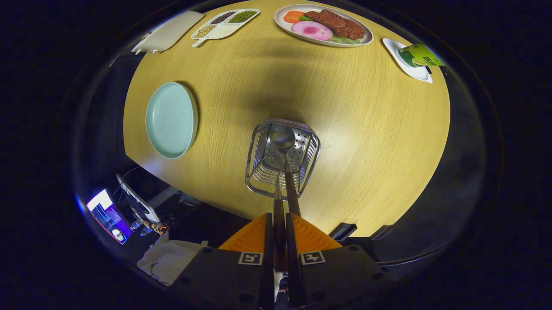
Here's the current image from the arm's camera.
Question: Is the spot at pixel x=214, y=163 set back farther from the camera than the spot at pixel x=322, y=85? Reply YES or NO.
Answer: YES

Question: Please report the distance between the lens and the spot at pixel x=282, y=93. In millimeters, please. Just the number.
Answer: 219

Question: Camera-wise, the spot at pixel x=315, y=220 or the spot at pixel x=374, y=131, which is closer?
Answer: spot at pixel x=374, y=131

